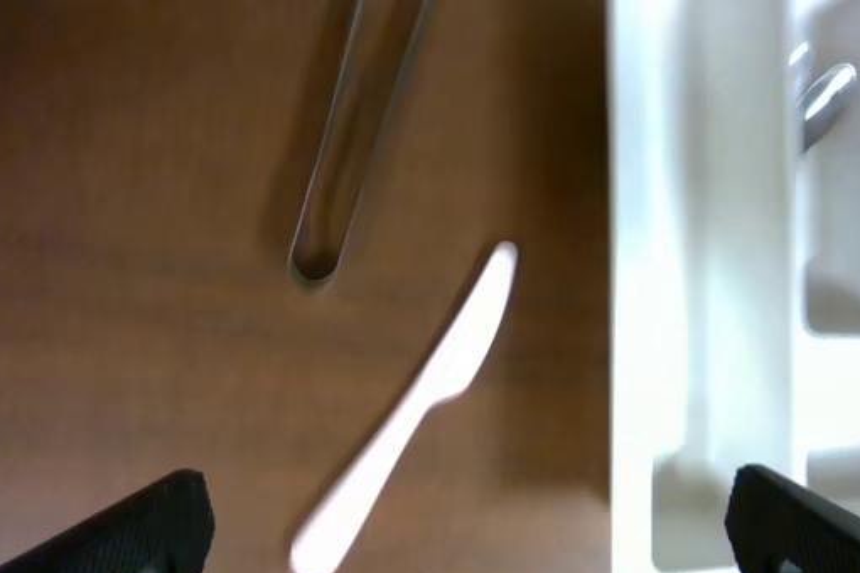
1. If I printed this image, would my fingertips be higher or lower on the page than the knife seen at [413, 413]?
lower
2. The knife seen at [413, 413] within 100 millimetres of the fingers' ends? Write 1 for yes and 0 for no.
0
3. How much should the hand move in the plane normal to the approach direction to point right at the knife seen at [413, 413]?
28 millimetres left, 88 millimetres down
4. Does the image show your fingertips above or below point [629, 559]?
above
